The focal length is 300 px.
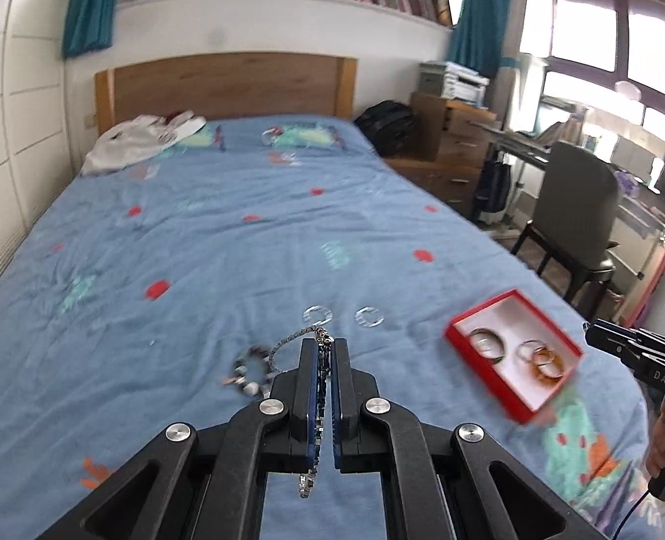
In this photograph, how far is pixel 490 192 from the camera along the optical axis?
5.473ft

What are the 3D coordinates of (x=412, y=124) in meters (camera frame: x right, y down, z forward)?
(0.496, -0.895, 1.646)

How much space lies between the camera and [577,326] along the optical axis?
0.497 m

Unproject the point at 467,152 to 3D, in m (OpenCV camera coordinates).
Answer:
(0.909, -0.783, 1.753)

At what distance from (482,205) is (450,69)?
2.980 feet

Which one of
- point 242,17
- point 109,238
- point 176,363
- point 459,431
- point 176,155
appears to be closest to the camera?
point 459,431

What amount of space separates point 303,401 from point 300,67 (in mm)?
1829

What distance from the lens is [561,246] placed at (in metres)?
1.015

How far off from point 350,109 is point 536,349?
5.585 ft

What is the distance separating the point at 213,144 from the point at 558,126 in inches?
77.42

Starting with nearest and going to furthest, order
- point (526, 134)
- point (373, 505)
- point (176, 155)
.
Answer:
point (373, 505), point (176, 155), point (526, 134)

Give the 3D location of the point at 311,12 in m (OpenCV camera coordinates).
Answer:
(-0.107, -1.521, 1.284)

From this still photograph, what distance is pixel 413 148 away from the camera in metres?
1.904

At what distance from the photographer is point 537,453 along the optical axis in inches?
11.21

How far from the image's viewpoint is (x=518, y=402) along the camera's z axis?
332 millimetres

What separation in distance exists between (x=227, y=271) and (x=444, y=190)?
1.739 metres

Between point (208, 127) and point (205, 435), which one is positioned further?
point (208, 127)

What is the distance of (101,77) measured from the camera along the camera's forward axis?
1026mm

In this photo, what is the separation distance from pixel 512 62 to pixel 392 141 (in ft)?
3.847

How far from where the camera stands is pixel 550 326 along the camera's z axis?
17.96 inches

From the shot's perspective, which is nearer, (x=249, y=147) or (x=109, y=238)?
(x=109, y=238)

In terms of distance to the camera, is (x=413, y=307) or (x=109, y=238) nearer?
(x=413, y=307)

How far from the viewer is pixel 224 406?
0.321 m
